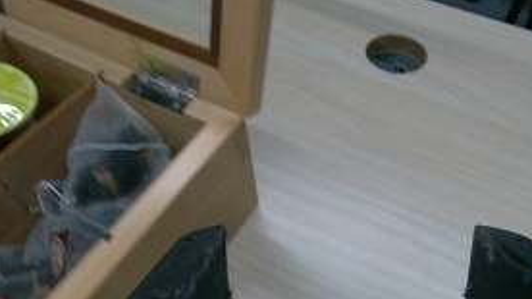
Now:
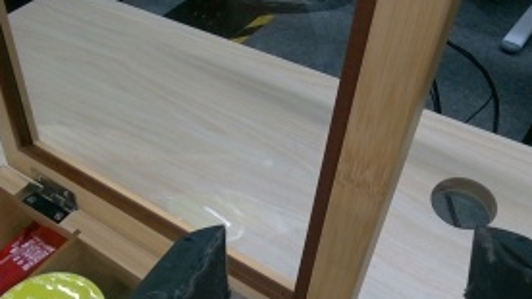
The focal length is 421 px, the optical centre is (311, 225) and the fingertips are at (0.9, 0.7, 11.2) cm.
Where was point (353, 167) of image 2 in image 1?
out of view
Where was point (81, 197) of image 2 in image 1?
[8, 1]
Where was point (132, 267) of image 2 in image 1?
[60, 53]
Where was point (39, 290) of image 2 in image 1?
out of view
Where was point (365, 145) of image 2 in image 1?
out of view
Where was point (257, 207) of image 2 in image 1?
out of view
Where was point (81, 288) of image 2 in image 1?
[9, 73]
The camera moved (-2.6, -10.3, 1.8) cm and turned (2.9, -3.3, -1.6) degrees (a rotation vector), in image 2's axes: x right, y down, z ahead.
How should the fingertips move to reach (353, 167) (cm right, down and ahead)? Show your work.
In image 1: out of view, so can't triangulate
Depth ≈ 13.1 cm
Right of the camera = (x - centre x) · depth / focal length = (353 - 311) · 13.1 / 421 = 1.3 cm
Down from the camera = (y - centre y) · depth / focal length = (167 - 225) · 13.1 / 421 = -1.8 cm
Offset = (right, down, depth) - fingertips = (1.3, -1.8, 13.1) - (0.9, 0.7, 11.2) = (0.4, -2.5, 1.9) cm
Would closing now pinch that exact spot? no
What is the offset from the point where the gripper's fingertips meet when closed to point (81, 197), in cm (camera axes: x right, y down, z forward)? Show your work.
In image 1: (8, 1)
Lens distortion: small
Corrected for the turn = (8, 1) rotated by (-2.9, 3.3, 1.6) degrees = (56, 28)
Disparity in y = 28 - 197 = -169 px
Pixels from centre = 28 - 225 = -197 px
Depth = (focal length · move down - pixels from centre · move ahead) / disparity = (421 · (-10.3) - (-197) · 1.8) / (-169) = (-4336.3 - (-354.6)) / (-169) = -3981.7 / (-169) = 23.6 cm
Right of the camera = (x - centre x) · depth / focal length = (81 - 311) · 23.6 / 421 = -12.9 cm
Down from the camera = (y - centre y) · depth / focal length = (197 - 225) · 23.6 / 421 = -1.6 cm
Offset = (right, down, depth) - fingertips = (-12.9, -1.6, 23.6) - (0.9, 0.7, 11.2) = (-13.8, -2.3, 12.4) cm
Would closing now pinch that exact spot? no
